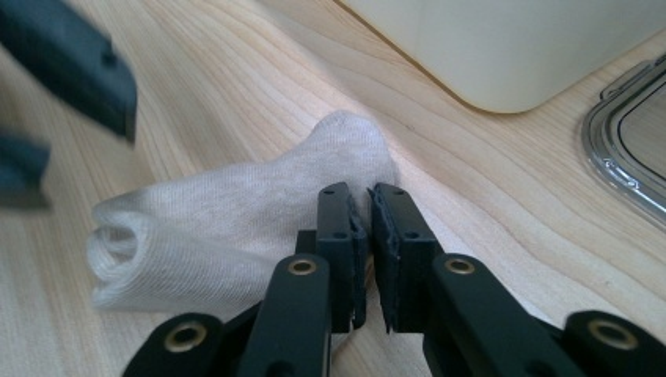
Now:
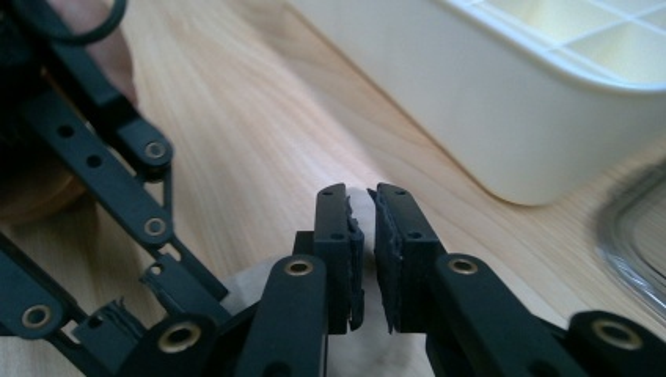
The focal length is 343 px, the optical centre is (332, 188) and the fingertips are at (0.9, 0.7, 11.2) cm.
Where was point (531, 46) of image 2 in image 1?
out of view
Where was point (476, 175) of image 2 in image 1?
[451, 85]
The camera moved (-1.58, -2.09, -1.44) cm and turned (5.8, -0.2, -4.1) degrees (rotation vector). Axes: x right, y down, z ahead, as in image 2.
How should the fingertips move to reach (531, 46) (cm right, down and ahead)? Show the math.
Match in image 1: out of view, so can't triangulate
Estimated depth ≈ 11.6 cm
Right of the camera = (x − centre x) × depth / focal length = (531 − 332) × 11.6 / 343 = 6.7 cm
Down from the camera = (y − centre y) × depth / focal length = (46 − 188) × 11.6 / 343 = -4.8 cm
From the fingertips = (right, down, depth) − fingertips = (6.7, -4.8, 11.6) − (0.9, 0.7, 11.2) = (5.8, -5.5, 0.4) cm
Between the fingers? no
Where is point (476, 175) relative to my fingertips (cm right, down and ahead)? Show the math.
Match in image 1: (451, 85)
Lens distortion: small
Without the rotation = (451, 85) rotated by (-5.8, 0.2, 4.1) degrees = (455, 130)
Disparity in y = 130 − 175 = -45 px
Pixels from centre = 130 − 188 = -58 px
Depth = (focal length × move down − pixels from centre × move ahead) / disparity = (343 × (-2.09) − (-58) × (-1.44)) / (-45) = (-716.87 − 83.52) / (-45) = -800.39 / (-45) = 17.8 cm
Right of the camera = (x − centre x) × depth / focal length = (476 − 332) × 17.8 / 343 = 7.5 cm
Down from the camera = (y − centre y) × depth / focal length = (175 − 188) × 17.8 / 343 = -0.7 cm
From the fingertips = (right, down, depth) − fingertips = (7.5, -0.7, 17.8) − (0.9, 0.7, 11.2) = (6.6, -1.4, 6.6) cm
Between the fingers? no
